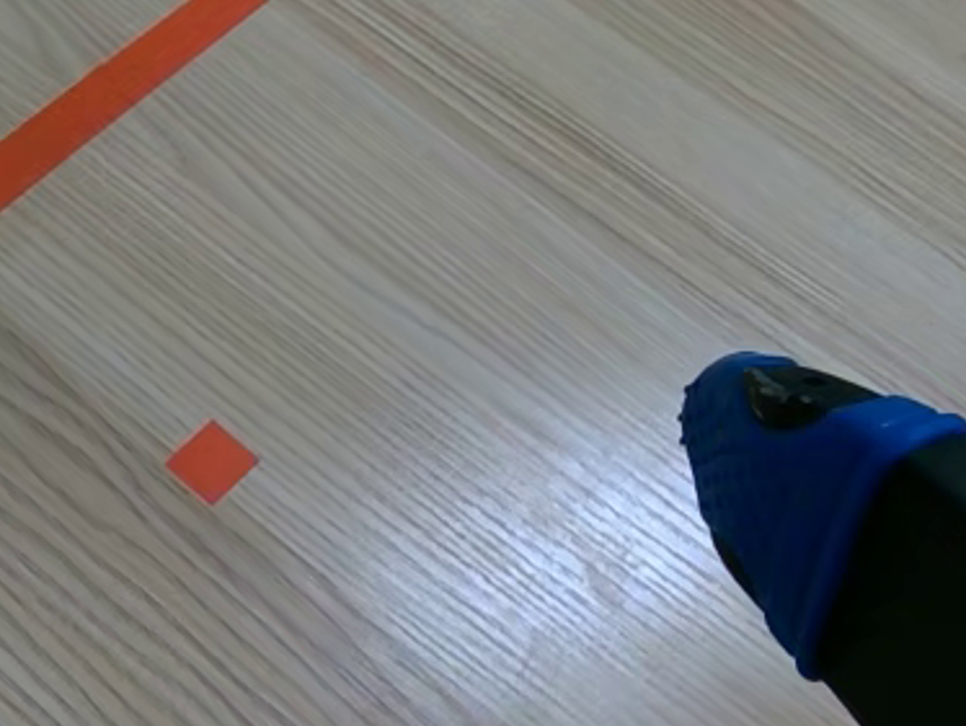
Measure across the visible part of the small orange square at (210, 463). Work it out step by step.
Real span ≈ 2.0 cm
Opposite edges: (189, 485), (234, 439)
Span in pixels = √((234 - 189)² + (485 - 439)²) = 64 px
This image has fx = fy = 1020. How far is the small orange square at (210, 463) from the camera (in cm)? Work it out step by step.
Depth = focal length × real span / span in pixels = 1020 × 2.0 / 64 = 31.9 cm
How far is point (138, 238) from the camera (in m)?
0.34
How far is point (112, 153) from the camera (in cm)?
34.8
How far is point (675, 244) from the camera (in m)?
0.38
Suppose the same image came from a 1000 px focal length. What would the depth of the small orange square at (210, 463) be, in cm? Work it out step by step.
Depth = focal length × real span / span in pixels = 1000 × 2.0 / 64 = 31.2 cm
